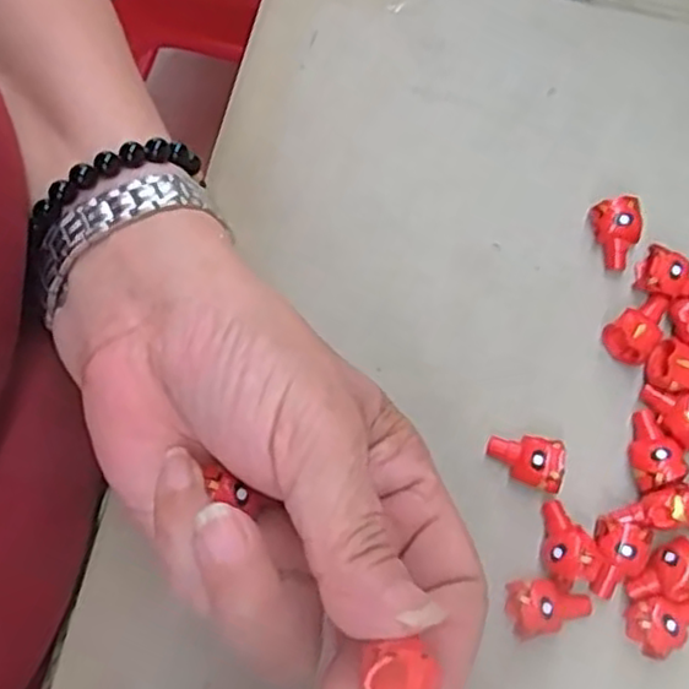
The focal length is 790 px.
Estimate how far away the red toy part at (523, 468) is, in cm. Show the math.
Edges: (485, 452), (565, 470)
True span ≈ 2.7 cm
Apparent span = √((565 − 485)² + (470 − 452)²) = 82 px
Distance = focal length × true span / apparent span = 790 × 2.7 / 82 = 26.0 cm
